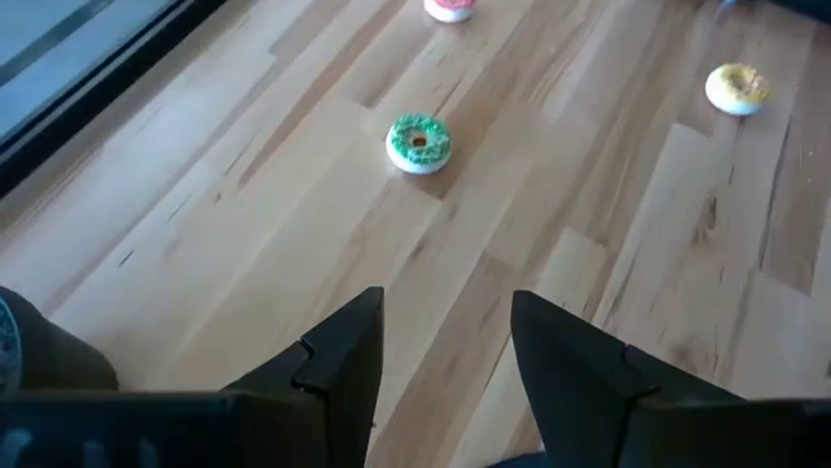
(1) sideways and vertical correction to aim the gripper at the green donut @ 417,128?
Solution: Just 0.012 m left and 0.024 m up.
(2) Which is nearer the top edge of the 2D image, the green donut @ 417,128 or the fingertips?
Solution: The green donut @ 417,128 is closer to the top edge than the fingertips.
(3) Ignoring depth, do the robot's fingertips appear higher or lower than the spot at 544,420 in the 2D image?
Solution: The robot's fingertips are higher in the 2D image.
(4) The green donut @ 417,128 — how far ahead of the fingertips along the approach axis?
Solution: 0.240 m from the fingertips.
